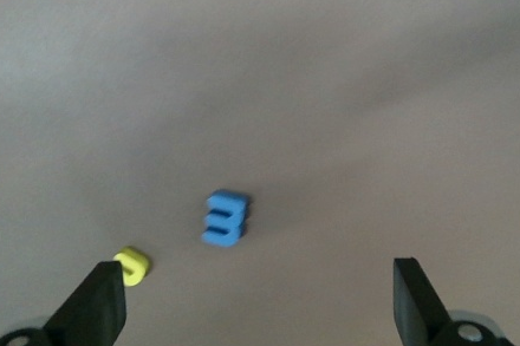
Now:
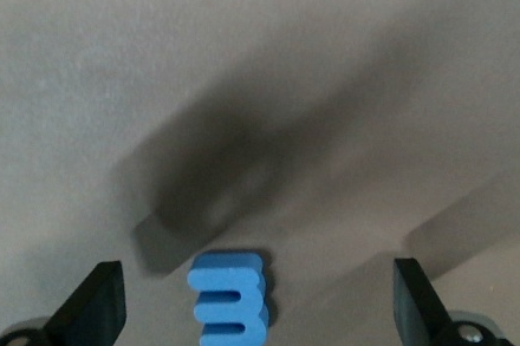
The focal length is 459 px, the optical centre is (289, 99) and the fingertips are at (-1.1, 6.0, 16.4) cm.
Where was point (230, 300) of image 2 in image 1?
[226, 216]
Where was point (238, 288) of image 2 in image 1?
[232, 210]
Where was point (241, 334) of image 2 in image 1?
[225, 235]
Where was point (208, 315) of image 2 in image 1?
[212, 222]
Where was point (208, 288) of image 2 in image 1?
[217, 207]
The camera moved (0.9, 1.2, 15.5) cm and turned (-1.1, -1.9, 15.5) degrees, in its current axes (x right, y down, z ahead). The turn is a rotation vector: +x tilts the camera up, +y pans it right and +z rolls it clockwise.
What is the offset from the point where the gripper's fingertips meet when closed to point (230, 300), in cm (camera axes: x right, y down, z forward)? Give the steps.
Match in image 1: (226, 216)
Lens distortion: small
With the camera's turn undone = (226, 216) rotated by (1.1, 1.9, -15.5) degrees = (274, 217)
Parallax in y = 217 - 300 = -83 px
Pixels from centre = 217 - 99 = 118 px
Depth = (focal length · move down - pixels from centre · move ahead) / parallax = (459 · 1.2 - 118 · 15.5) / (-83) = (550.8 - 1829) / (-83) = -1278.2 / (-83) = 15.4 cm
Right of the camera = (x - centre x) · depth / focal length = (230 - 289) · 15.4 / 459 = -2.0 cm
Down from the camera = (y - centre y) · depth / focal length = (300 - 99) · 15.4 / 459 = 6.7 cm
From the fingertips = (right, down, depth) - fingertips = (-2.0, 6.7, 15.4) - (-1.1, 6.0, 16.4) = (-0.9, 0.7, -1.0) cm
Would the fingertips close on that exact spot? yes
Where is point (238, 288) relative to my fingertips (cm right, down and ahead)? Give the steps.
Match in image 1: (232, 210)
Lens distortion: small
With the camera's turn undone = (232, 210) rotated by (1.1, 1.9, -15.5) degrees = (278, 210)
Parallax in y = 210 - 288 = -78 px
Pixels from centre = 210 - 99 = 111 px
Depth = (focal length · move down - pixels from centre · move ahead) / parallax = (459 · 1.2 - 111 · 15.5) / (-78) = (550.8 - 1720.5) / (-78) = -1169.7 / (-78) = 15.0 cm
Right of the camera = (x - centre x) · depth / focal length = (238 - 289) · 15.0 / 459 = -1.7 cm
Down from the camera = (y - centre y) · depth / focal length = (288 - 99) · 15.0 / 459 = 6.2 cm
From the fingertips = (right, down, depth) - fingertips = (-1.7, 6.2, 15.0) - (-1.1, 6.0, 16.4) = (-0.6, 0.2, -1.4) cm
Would the fingertips close on that exact spot? yes
